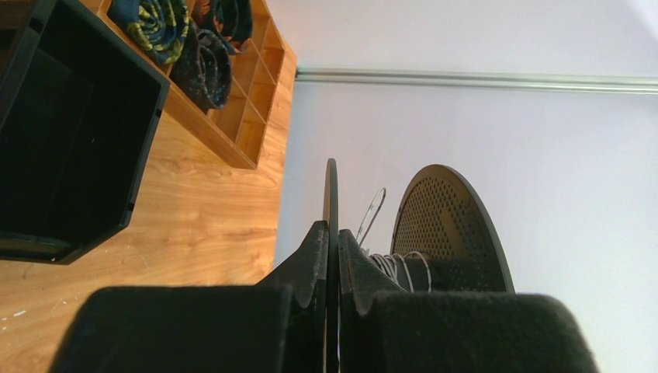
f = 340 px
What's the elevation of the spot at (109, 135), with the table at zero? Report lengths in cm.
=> Approximately 3.9 cm.
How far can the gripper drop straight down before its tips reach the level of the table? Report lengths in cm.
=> Approximately 27.7 cm.
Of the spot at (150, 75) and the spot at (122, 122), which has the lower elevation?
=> The spot at (122, 122).
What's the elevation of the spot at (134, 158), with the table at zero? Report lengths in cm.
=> Approximately 7.4 cm.
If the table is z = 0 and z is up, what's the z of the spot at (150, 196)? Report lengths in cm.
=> Approximately 0.0 cm.
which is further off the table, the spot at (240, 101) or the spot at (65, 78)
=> The spot at (240, 101).
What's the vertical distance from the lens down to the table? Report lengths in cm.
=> Approximately 30.6 cm.
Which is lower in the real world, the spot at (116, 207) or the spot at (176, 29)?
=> The spot at (176, 29).
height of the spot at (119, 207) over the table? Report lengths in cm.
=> Approximately 7.3 cm.
